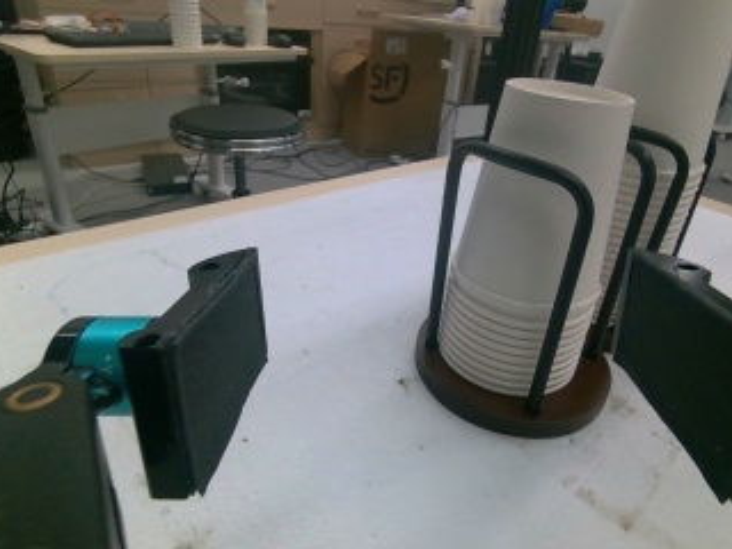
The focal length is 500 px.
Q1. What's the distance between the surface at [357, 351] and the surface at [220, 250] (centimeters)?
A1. 15.3 centimeters

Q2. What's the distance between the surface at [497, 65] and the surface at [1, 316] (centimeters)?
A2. 141.8 centimeters

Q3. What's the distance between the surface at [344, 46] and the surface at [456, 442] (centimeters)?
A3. 284.5 centimeters

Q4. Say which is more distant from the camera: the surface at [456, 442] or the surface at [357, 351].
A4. the surface at [357, 351]

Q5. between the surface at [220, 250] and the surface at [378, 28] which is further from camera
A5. the surface at [378, 28]

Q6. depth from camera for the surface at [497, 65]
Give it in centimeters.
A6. 141.7 centimeters

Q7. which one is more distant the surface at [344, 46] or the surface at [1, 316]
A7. the surface at [344, 46]

